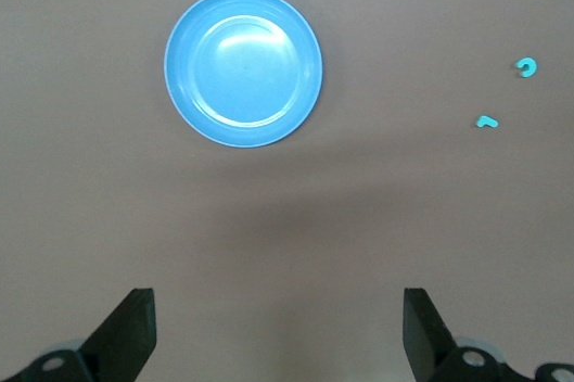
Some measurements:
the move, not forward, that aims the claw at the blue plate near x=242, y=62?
left: 7.4 cm, up: 12.6 cm
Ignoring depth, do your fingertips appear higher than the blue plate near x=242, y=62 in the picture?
no
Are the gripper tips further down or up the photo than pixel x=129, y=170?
down
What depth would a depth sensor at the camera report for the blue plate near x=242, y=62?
approximately 54.3 cm
